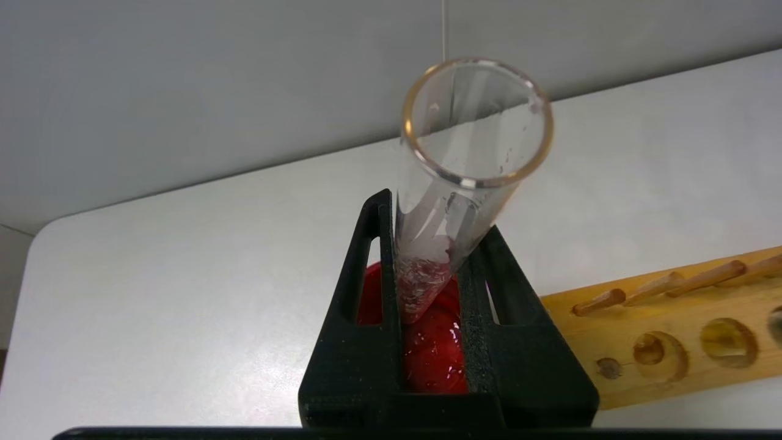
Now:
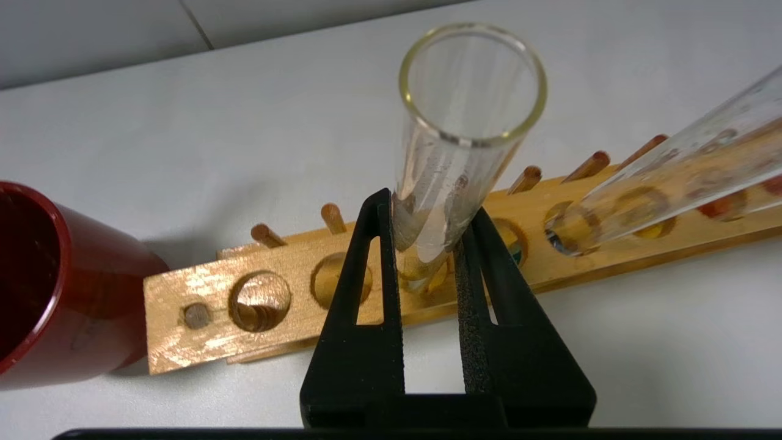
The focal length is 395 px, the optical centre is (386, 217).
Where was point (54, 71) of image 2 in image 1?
[315, 147]
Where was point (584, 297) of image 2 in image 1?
out of view
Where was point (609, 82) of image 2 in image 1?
out of view
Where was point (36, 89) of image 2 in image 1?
[300, 162]
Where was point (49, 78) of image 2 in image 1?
[309, 152]
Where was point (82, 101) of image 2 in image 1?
[340, 171]
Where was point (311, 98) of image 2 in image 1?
[543, 164]
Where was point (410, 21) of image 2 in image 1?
[620, 90]
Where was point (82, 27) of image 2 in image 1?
[356, 114]
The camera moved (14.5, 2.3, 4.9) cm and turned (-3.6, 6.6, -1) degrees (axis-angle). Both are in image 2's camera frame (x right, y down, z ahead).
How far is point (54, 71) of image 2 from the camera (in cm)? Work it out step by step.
Same point in image 1: (315, 147)
Lens distortion: small
With the camera's turn undone = (315, 147) rotated by (3.6, -6.6, 1) degrees = (267, 117)
Parallax in x = 267 − 54 = 213 px
Pixels from centre = 267 − 386 = -119 px
Depth = (focal length × move right − pixels from centre × move ahead) / parallax = (395 × 14.5 − (-119) × 4.9) / 213 = (5727.5 − (-583.1)) / 213 = 6310.6 / 213 = 29.6 cm
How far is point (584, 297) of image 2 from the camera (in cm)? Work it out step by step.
Same point in image 1: out of view, so can't triangulate
Depth by eye ≈ 22.8 cm
